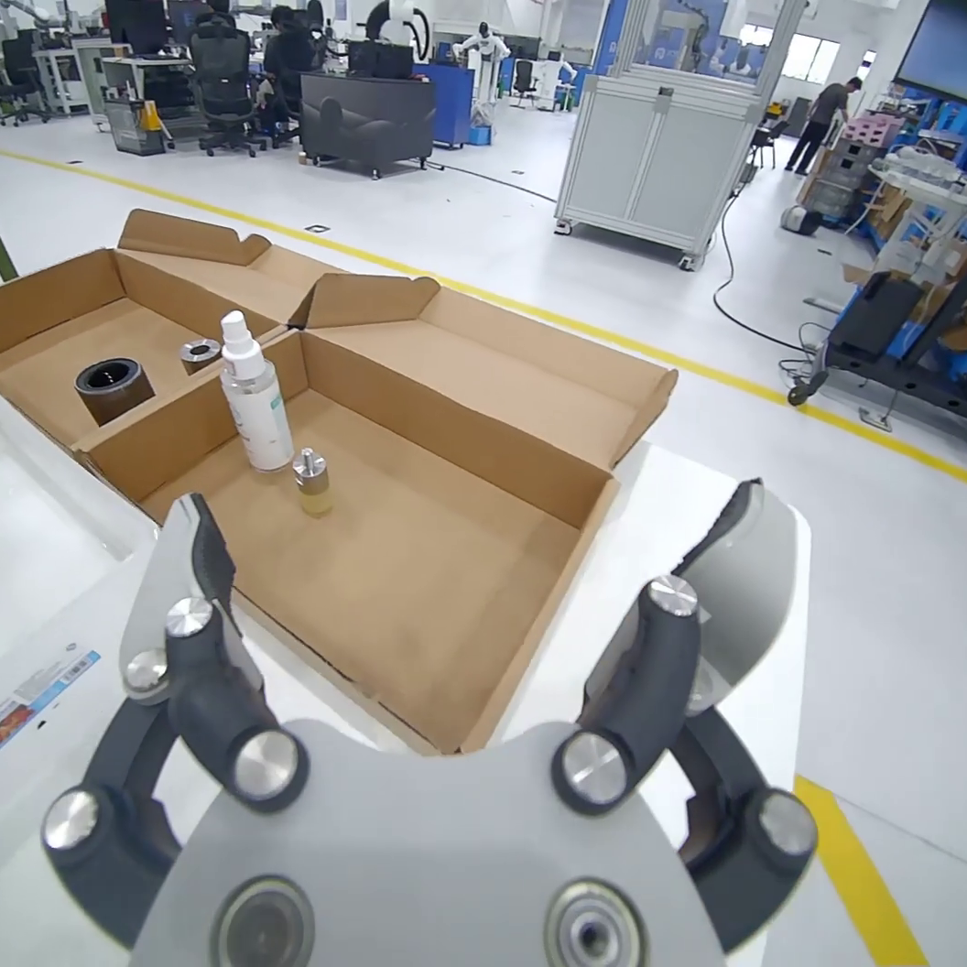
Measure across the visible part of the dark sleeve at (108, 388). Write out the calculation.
Real span ≈ 5.2 cm
Opposite edges: (83, 403), (143, 369)
Span in pixels = sqrt((143 - 83)^2 + (403 - 369)^2) = 69 px
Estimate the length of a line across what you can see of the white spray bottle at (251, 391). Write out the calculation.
Real span ≈ 4.1 cm
Opposite edges: (226, 399), (279, 383)
Span in pixels = sqrt((279 - 226)^2 + (399 - 383)^2) = 55 px
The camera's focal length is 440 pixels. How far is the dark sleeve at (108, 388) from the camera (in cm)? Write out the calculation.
Distance from the camera = focal length * real span / span in pixels = 440 * 5.2 / 69 = 33.2 cm
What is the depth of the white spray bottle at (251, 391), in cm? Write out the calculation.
Distance from the camera = focal length * real span / span in pixels = 440 * 4.1 / 55 = 32.8 cm
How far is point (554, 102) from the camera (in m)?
6.461
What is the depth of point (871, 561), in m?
1.169
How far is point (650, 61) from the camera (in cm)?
234.8
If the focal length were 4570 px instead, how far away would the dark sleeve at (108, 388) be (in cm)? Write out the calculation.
Distance from the camera = focal length * real span / span in pixels = 4570 * 5.2 / 69 = 344.4 cm
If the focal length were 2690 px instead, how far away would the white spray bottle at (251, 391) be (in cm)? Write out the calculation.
Distance from the camera = focal length * real span / span in pixels = 2690 * 4.1 / 55 = 200.5 cm
